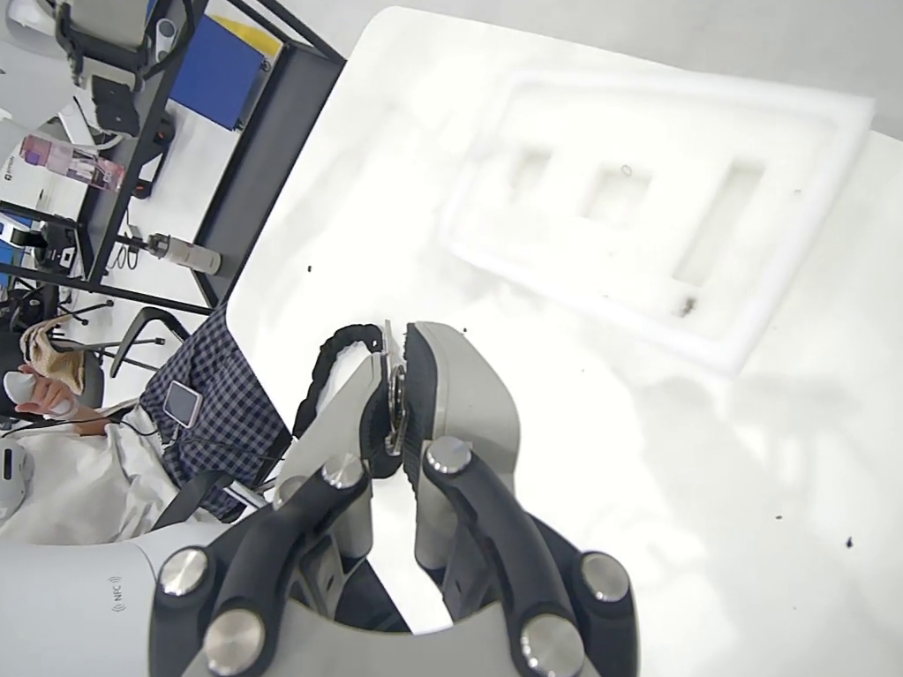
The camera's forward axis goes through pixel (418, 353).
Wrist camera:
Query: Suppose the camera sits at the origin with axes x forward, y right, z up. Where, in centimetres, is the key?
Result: [11.7, -0.5, -0.8]
